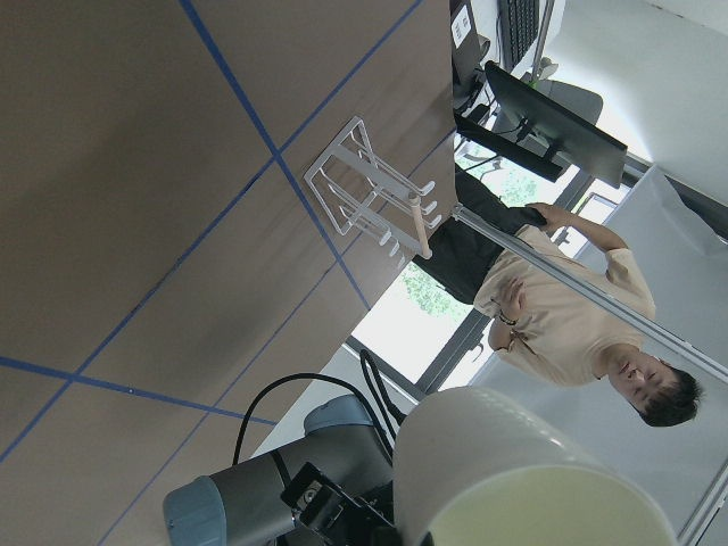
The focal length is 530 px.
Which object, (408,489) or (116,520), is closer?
(408,489)

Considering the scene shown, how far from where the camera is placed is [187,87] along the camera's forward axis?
55.7cm

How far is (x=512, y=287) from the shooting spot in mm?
1734

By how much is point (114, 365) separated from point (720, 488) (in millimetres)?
1283

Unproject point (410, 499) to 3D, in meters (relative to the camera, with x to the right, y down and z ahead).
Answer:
(0.014, 0.071, 0.167)

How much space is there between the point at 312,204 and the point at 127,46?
1.459 ft

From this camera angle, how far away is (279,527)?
527 mm

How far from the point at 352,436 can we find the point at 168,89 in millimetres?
409

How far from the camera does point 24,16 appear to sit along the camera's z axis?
0.40m

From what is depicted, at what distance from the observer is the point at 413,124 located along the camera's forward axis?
1.03 m

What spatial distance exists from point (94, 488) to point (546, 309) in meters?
1.37

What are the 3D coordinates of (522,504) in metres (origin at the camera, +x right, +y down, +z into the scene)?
(0.052, 0.075, 0.174)

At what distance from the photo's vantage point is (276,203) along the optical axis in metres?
0.81

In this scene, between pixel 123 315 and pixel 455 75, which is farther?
pixel 455 75

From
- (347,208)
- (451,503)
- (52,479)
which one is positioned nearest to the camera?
(451,503)

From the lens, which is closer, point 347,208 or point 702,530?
point 347,208

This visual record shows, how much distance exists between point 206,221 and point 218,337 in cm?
27.5

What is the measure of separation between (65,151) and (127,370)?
376mm

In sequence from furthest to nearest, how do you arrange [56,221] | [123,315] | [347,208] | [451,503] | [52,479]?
[347,208], [52,479], [123,315], [56,221], [451,503]

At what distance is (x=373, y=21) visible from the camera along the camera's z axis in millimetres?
741

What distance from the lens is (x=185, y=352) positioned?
0.86m

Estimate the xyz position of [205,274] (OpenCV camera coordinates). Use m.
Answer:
(-0.234, -0.002, 0.776)

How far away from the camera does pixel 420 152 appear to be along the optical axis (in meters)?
1.13
